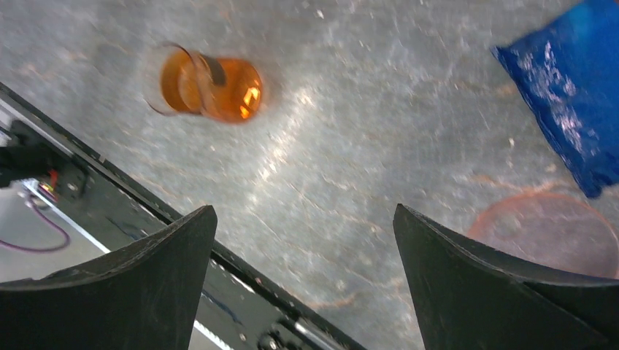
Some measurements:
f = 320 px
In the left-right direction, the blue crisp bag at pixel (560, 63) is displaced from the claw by 0.234m right.
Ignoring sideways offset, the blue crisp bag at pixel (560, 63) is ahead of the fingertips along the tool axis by 0.177m.
